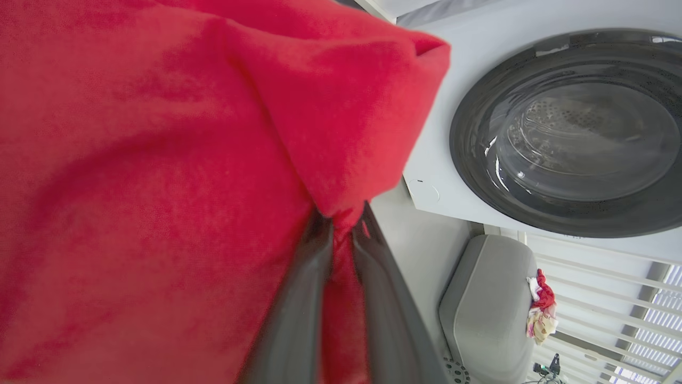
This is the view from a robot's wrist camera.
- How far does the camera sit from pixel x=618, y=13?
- Around 30.5 centimeters.
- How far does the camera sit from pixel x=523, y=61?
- Around 39.5 centimeters.
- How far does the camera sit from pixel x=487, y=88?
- Around 44.8 centimeters.
